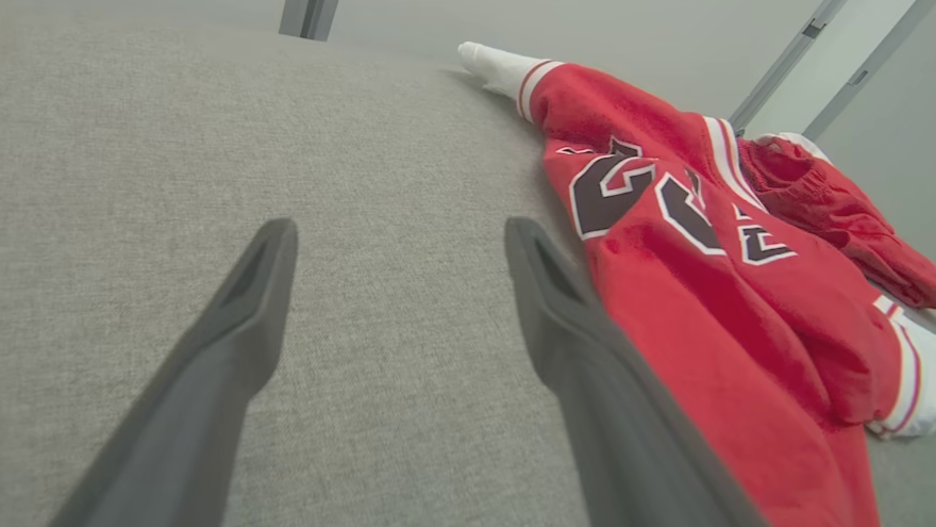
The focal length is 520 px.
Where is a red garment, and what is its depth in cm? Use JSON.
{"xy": [737, 301], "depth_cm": 22.0}
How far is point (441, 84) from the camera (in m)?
0.387
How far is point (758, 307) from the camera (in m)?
0.221
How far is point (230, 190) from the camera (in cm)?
21.0
